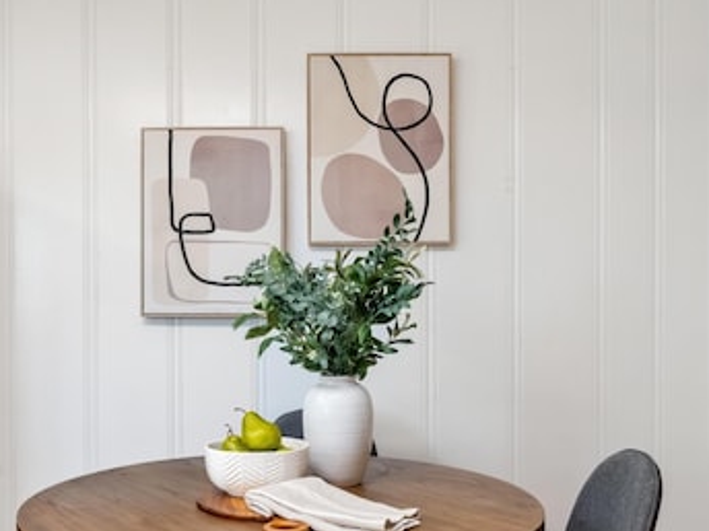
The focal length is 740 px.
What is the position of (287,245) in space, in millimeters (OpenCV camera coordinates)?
(-237, -65, 2594)

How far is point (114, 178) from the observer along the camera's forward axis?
8.52ft

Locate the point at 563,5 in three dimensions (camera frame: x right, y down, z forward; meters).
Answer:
(0.71, -0.89, 2.73)

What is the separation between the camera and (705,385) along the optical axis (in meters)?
2.66

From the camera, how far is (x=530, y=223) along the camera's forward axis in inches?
105

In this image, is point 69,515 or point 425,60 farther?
point 425,60

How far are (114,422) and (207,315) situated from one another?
1.66ft

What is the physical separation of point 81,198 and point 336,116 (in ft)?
3.09

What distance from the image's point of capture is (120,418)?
99.6 inches

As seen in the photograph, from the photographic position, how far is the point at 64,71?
262 cm

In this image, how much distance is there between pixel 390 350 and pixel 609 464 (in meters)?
0.58

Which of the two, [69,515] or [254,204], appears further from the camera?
[254,204]

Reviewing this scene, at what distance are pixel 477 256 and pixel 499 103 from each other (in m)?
0.54

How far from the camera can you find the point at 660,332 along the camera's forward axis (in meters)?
2.66

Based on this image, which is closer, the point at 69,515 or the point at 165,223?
the point at 69,515

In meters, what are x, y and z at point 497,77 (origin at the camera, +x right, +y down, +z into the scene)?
(0.49, -0.65, 2.70)

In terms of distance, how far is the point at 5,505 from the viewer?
8.13 ft

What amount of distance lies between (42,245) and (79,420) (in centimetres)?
63

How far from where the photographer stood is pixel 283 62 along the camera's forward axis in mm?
2656

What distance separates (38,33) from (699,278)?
2465 mm

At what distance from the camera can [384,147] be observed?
2.62m
